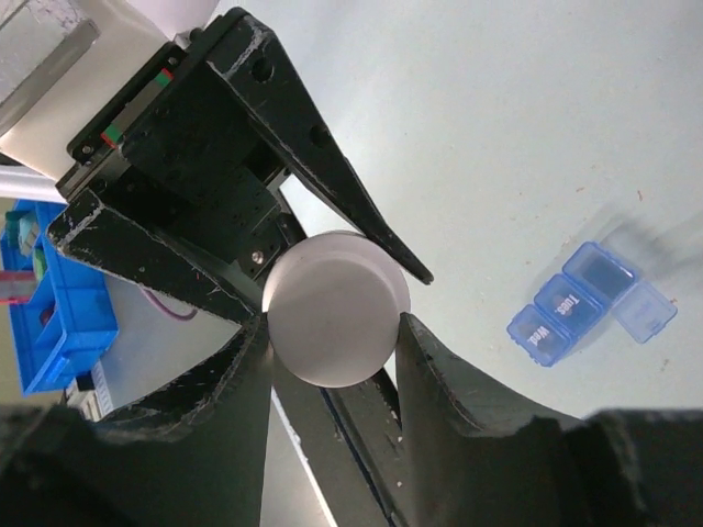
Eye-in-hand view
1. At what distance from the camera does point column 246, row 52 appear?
14.3 centimeters.
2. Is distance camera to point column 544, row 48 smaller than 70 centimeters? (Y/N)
Y.
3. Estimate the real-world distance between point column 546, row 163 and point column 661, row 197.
7.9 centimeters.
